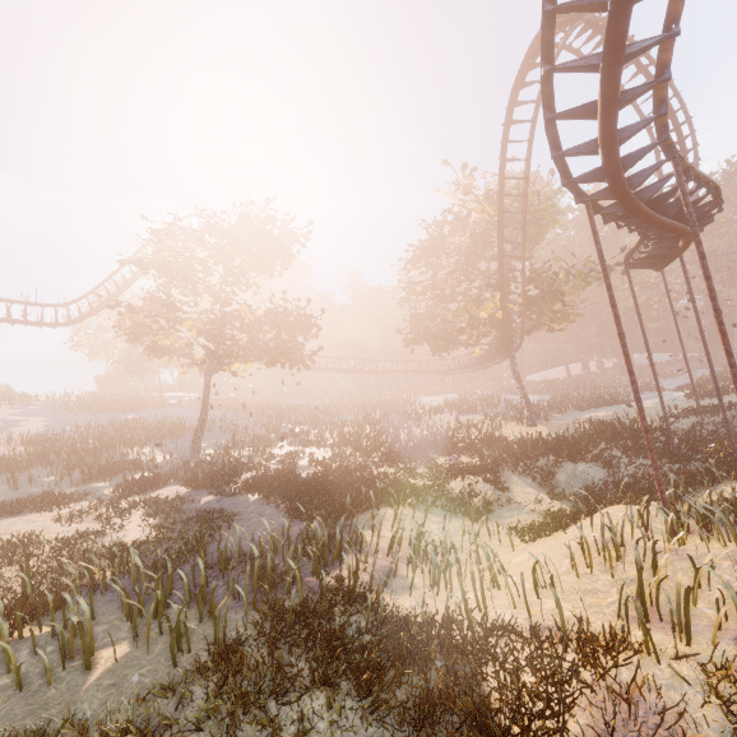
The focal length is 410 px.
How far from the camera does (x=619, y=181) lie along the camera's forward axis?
9.27 m

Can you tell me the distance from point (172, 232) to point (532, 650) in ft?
79.0

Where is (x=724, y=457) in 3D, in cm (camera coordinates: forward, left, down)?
(1704, -1543, 386)

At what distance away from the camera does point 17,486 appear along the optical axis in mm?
20558

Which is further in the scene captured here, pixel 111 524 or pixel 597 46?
pixel 597 46

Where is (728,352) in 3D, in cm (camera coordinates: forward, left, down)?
(930, -847, -36)

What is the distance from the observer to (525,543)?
1288 cm

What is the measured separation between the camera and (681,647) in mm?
5879

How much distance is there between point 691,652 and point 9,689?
10.9 metres

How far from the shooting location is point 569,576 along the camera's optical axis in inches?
348

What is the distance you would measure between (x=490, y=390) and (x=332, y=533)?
51.1m

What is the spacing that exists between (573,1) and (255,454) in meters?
25.9

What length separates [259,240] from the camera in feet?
79.2

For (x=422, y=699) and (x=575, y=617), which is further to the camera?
(x=575, y=617)

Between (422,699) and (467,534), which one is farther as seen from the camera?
(467,534)

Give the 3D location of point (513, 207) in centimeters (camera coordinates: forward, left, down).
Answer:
(3112, -1112, -1229)

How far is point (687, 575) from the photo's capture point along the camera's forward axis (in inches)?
319

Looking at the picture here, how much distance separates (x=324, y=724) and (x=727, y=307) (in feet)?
331

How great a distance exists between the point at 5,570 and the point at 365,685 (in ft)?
37.3

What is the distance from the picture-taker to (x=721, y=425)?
21.6 m

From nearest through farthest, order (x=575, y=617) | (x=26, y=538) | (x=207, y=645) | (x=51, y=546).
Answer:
(x=575, y=617) < (x=207, y=645) < (x=51, y=546) < (x=26, y=538)

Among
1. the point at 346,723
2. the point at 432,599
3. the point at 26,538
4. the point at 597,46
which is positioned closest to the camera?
the point at 346,723

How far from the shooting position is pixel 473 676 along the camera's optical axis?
643 cm
